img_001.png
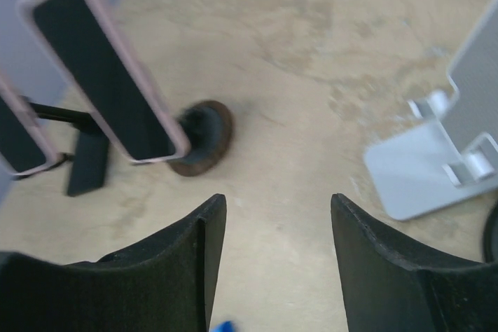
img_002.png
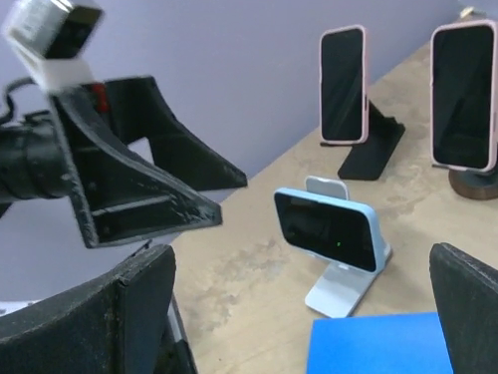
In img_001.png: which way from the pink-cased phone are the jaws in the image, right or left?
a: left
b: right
b
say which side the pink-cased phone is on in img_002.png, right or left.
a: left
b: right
b
